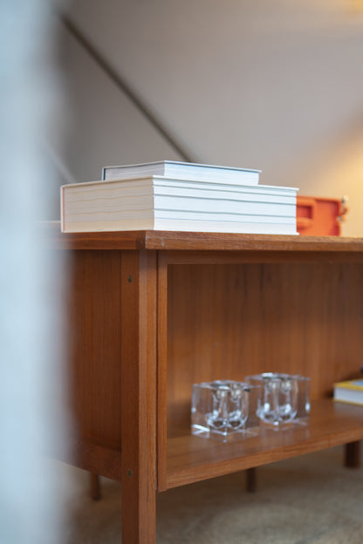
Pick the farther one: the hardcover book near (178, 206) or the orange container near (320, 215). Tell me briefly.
Farther: the orange container
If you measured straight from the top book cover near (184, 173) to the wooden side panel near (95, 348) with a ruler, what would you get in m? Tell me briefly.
My estimate is 0.30 m.
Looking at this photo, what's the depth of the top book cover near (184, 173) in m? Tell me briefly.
Depth: 1.45 m.
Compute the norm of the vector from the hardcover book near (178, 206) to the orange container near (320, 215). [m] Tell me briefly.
The distance is about 0.63 m.
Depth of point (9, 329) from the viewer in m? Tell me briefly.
0.85 m from the camera.
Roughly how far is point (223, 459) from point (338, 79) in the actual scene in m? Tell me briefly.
The distance is about 1.06 m.
